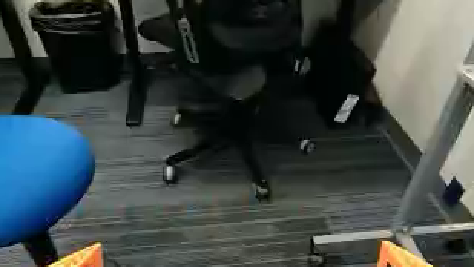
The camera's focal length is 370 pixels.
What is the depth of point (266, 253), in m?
1.20
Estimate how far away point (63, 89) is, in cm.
196.3
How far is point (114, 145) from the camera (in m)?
1.63
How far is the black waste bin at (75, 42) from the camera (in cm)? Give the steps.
True size ≈ 44.5 cm
Endpoints: (71, 0), (81, 90)
Apparent size = √((81 − 71)² + (90 − 0)²) = 91 px
Distance from the camera = focal length × true size ÷ apparent size = 370 × 44.5 ÷ 91 = 180.9 cm
